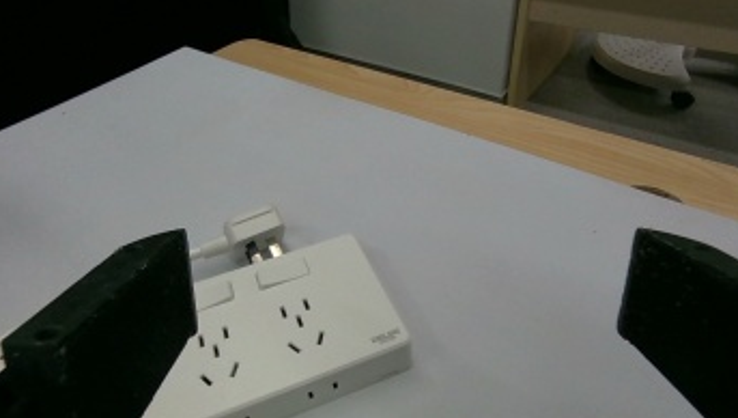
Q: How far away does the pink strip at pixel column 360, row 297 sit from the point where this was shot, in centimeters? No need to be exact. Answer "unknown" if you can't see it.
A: unknown
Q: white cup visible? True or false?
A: False
